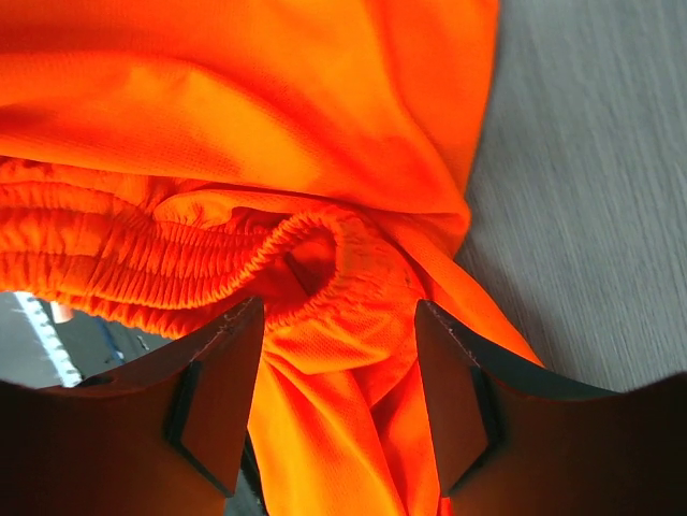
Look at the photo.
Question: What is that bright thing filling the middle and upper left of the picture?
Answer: Orange clothing with an elastic band

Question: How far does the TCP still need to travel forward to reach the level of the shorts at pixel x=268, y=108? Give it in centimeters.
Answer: About 7.9 centimeters.

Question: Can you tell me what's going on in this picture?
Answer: Two dark gripper jaws are positioned over a crumpled orange garment with a gathered elastic band, lying on a grey surface.

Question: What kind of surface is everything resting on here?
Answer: A flat grey surface

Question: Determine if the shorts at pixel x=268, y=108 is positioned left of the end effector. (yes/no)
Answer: Yes.

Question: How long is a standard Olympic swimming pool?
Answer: 50 metres

